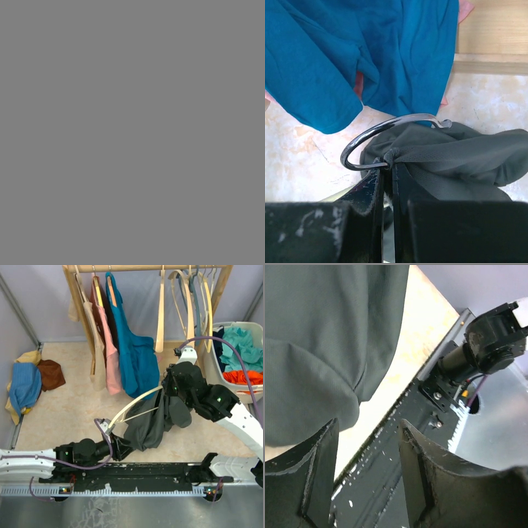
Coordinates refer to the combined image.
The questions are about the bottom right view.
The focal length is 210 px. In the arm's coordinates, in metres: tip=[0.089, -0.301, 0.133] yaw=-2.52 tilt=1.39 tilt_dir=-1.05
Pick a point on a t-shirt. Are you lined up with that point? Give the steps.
T-shirt: at (299, 347)
Going straight down, the gripper lands at: (315, 457)
Offset right in the image ≈ -0.054 m
Offset up in the image ≈ 0.057 m
Image right, in the arm's axes = (cos(yaw), sin(yaw)) = (cos(-2.52), sin(-2.52)) = (-0.813, -0.582)
Image up, in the arm's axes = (-sin(yaw), cos(yaw)) = (0.582, -0.813)
Move = offset right · image right + offset up · image up = -0.054 · (-0.813, -0.582) + 0.057 · (0.582, -0.813) = (0.077, -0.015) m
Target = tip + move = (0.089, -0.301) + (0.077, -0.015) = (0.166, -0.316) m
Length of the move = √(0.077² + (-0.015)²) = 0.078 m
Lined up (within 0.02 m)? 0.078 ≥ 0.02, so no
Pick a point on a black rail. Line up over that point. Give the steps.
Black rail: at (378, 470)
Going straight down, the gripper lands at: (315, 457)
Offset right in the image ≈ 0.086 m
Offset up in the image ≈ -0.007 m
Image right, in the arm's axes = (cos(yaw), sin(yaw)) = (cos(-2.52), sin(-2.52)) = (-0.813, -0.582)
Image up, in the arm's axes = (-sin(yaw), cos(yaw)) = (0.582, -0.813)
Move = offset right · image right + offset up · image up = 0.086 · (-0.813, -0.582) + (-0.007) · (0.582, -0.813) = (-0.074, -0.044) m
Target = tip + move = (0.089, -0.301) + (-0.074, -0.044) = (0.015, -0.345) m
Length of the move = √((-0.074)² + (-0.044)²) = 0.086 m
Lined up to begin with (within 0.02 m)? 0.086 ≥ 0.02, so no
